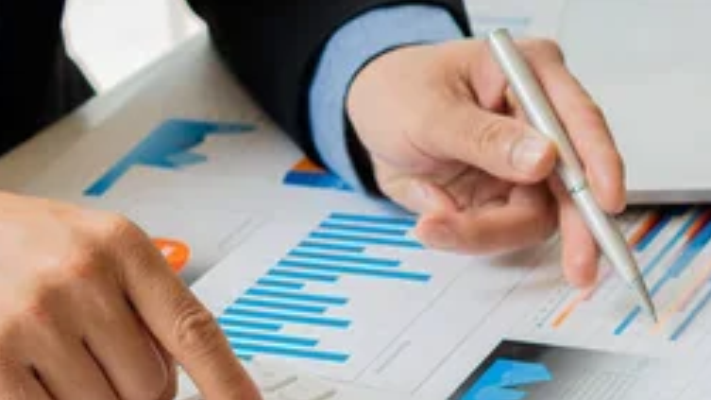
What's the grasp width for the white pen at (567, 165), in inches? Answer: 0.4 in
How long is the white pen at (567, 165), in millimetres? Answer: 138 mm
